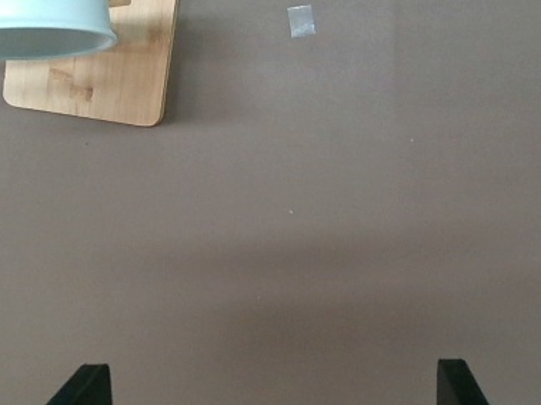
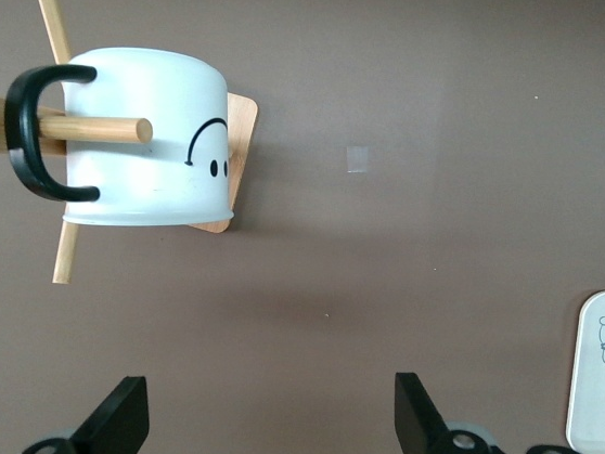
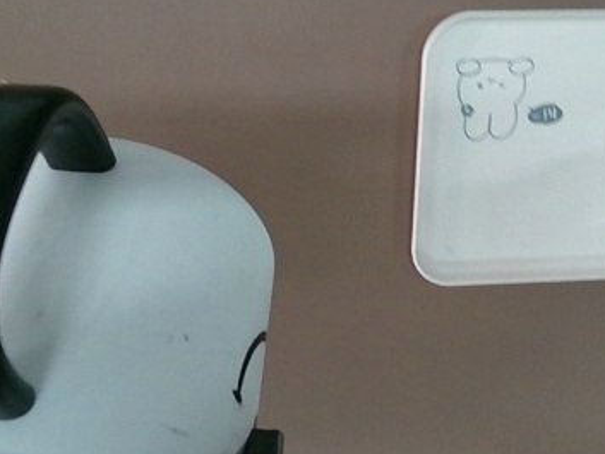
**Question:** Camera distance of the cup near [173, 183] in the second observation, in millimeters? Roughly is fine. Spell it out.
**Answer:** Two hundred twelve millimetres

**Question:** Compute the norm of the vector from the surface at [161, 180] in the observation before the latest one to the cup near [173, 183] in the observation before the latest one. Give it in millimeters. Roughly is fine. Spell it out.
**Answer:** Six millimetres

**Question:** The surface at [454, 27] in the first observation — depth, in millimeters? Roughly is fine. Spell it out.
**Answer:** Five hundred twenty-seven millimetres

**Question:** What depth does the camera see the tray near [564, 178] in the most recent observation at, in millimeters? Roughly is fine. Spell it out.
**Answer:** Five hundred forty-three millimetres

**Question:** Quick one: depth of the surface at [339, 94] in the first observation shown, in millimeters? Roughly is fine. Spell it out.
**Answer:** Five hundred forty-six millimetres

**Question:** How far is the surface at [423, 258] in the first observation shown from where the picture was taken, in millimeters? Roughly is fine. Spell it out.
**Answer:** Five hundred fifty-nine millimetres

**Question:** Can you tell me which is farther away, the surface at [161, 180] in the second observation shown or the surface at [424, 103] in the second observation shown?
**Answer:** The surface at [424, 103] in the second observation shown

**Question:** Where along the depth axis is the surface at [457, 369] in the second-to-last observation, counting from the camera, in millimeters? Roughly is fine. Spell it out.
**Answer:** Five hundred twenty-one millimetres

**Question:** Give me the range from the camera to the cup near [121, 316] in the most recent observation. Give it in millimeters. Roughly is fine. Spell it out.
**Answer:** One hundred thirty-seven millimetres

